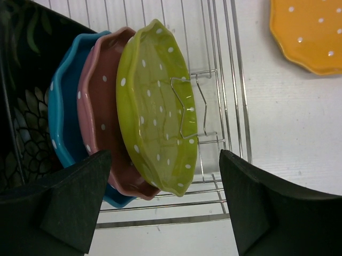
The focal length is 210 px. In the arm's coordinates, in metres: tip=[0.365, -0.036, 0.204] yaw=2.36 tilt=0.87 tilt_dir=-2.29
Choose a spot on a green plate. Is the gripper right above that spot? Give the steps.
Green plate: at (155, 106)
Where the gripper would land: (175, 142)
Gap right in the picture ≈ -0.018 m
Gap up in the picture ≈ 0.040 m
Picture right, in the arm's axes = (cos(yaw), sin(yaw)) = (cos(2.36), sin(2.36)) = (-0.710, 0.704)
Picture up, in the arm's axes = (-sin(yaw), cos(yaw)) = (-0.704, -0.710)
Move = gap right × picture right + gap up × picture up = -0.018 × (-0.710, 0.704) + 0.040 × (-0.704, -0.710) = (-0.015, -0.041) m
Target = tip + move = (0.365, -0.036) + (-0.015, -0.041) = (0.350, -0.077) m
Length of the move = √((-0.015)² + (-0.041)²) = 0.044 m
Lined up (within 0.02 m)? 0.044 ≥ 0.02, so no
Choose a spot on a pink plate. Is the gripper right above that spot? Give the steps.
Pink plate: at (99, 122)
Where the gripper would land: (175, 142)
Gap right in the picture ≈ -0.059 m
Gap up in the picture ≈ 0.023 m
Picture right, in the arm's axes = (cos(yaw), sin(yaw)) = (cos(2.36), sin(2.36)) = (-0.710, 0.704)
Picture up, in the arm's axes = (-sin(yaw), cos(yaw)) = (-0.704, -0.710)
Move = gap right × picture right + gap up × picture up = -0.059 × (-0.710, 0.704) + 0.023 × (-0.704, -0.710) = (0.026, -0.058) m
Target = tip + move = (0.365, -0.036) + (0.026, -0.058) = (0.391, -0.094) m
Length of the move = √(0.026² + (-0.058)²) = 0.064 m
Lined up (within 0.02 m)? 0.064 ≥ 0.02, so no
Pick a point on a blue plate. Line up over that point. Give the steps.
Blue plate: at (66, 106)
Where the gripper would land: (175, 142)
Gap right in the picture ≈ -0.079 m
Gap up in the picture ≈ 0.036 m
Picture right, in the arm's axes = (cos(yaw), sin(yaw)) = (cos(2.36), sin(2.36)) = (-0.710, 0.704)
Picture up, in the arm's axes = (-sin(yaw), cos(yaw)) = (-0.704, -0.710)
Move = gap right × picture right + gap up × picture up = -0.079 × (-0.710, 0.704) + 0.036 × (-0.704, -0.710) = (0.031, -0.081) m
Target = tip + move = (0.365, -0.036) + (0.031, -0.081) = (0.396, -0.117) m
Length of the move = √(0.031² + (-0.081)²) = 0.087 m
Lined up before the move (within 0.02 m)? 0.087 ≥ 0.02, so no
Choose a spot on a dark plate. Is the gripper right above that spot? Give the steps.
Dark plate: at (27, 106)
Where the gripper would land: (175, 142)
Gap right in the picture ≈ -0.117 m
Gap up in the picture ≈ 0.037 m
Picture right, in the arm's axes = (cos(yaw), sin(yaw)) = (cos(2.36), sin(2.36)) = (-0.710, 0.704)
Picture up, in the arm's axes = (-sin(yaw), cos(yaw)) = (-0.704, -0.710)
Move = gap right × picture right + gap up × picture up = -0.117 × (-0.710, 0.704) + 0.037 × (-0.704, -0.710) = (0.057, -0.109) m
Target = tip + move = (0.365, -0.036) + (0.057, -0.109) = (0.422, -0.145) m
Length of the move = √(0.057² + (-0.109)²) = 0.123 m
Lined up (within 0.02 m)? 0.123 ≥ 0.02, so no
